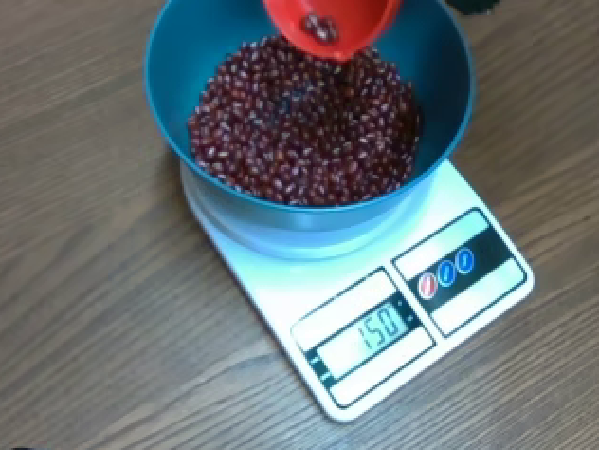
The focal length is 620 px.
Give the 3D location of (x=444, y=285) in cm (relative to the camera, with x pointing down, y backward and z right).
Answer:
(3.6, -35.7, 8.6)

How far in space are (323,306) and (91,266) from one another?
0.142 meters

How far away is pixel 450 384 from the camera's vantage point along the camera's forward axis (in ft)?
1.149

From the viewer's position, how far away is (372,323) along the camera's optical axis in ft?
1.135

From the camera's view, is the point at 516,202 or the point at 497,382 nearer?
the point at 497,382

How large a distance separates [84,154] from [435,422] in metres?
0.275

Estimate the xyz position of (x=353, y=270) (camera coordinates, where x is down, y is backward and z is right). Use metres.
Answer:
(0.027, -0.355, 0.032)

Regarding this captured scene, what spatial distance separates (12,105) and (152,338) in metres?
0.189

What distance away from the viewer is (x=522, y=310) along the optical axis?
37.0 centimetres

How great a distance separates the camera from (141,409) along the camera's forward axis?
0.343 meters

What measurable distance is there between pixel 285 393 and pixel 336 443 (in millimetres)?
40

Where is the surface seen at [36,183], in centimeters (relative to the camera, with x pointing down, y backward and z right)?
(-2.5, -40.2, -16.3)

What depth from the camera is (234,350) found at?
0.357m

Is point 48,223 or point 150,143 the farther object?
point 150,143

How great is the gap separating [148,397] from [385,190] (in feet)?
0.576

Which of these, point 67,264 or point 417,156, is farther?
point 67,264

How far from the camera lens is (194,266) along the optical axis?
0.379 metres

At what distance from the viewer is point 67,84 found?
1.424 ft

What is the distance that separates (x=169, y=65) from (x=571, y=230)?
0.881 ft

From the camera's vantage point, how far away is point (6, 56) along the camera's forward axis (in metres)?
0.444

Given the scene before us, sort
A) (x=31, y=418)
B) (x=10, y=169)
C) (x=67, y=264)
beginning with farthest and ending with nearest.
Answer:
(x=10, y=169) > (x=67, y=264) > (x=31, y=418)

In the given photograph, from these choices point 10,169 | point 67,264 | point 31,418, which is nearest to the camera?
point 31,418

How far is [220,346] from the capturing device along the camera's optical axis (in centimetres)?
35.8
